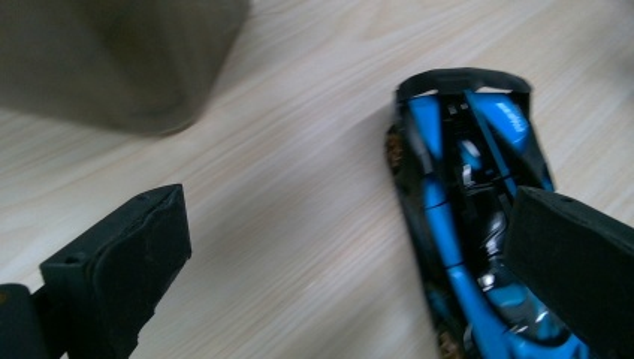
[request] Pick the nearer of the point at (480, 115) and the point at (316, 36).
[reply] That's the point at (480, 115).
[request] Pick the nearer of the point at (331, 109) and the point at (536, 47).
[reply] That's the point at (331, 109).
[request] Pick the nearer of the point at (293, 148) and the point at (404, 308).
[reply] That's the point at (404, 308).
